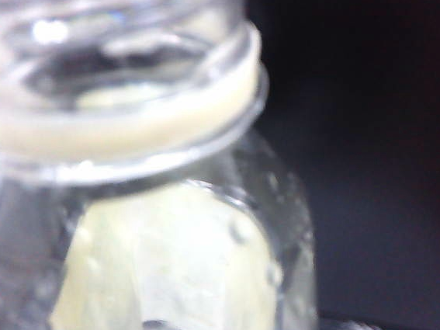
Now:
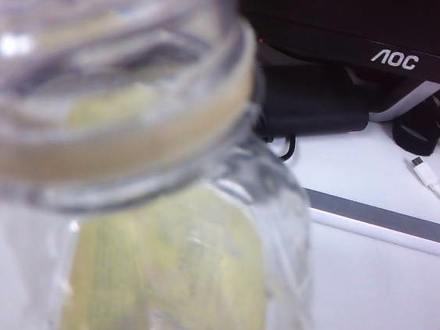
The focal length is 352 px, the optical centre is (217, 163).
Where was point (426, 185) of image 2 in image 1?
out of view
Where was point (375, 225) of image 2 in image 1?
out of view
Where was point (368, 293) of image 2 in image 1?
out of view
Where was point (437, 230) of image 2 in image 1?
out of view
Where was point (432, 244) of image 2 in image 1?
out of view
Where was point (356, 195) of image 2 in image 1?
out of view
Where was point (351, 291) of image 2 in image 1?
out of view
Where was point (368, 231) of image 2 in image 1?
out of view
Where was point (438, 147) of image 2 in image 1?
out of view
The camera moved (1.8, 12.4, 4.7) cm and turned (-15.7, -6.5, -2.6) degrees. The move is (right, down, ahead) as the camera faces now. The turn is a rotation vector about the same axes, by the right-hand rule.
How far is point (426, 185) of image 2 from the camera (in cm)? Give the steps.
Same point in image 1: out of view, so can't triangulate
Depth ≈ 23.0 cm
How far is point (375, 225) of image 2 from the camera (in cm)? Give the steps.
Same point in image 1: out of view, so can't triangulate
Depth ≈ 20.4 cm
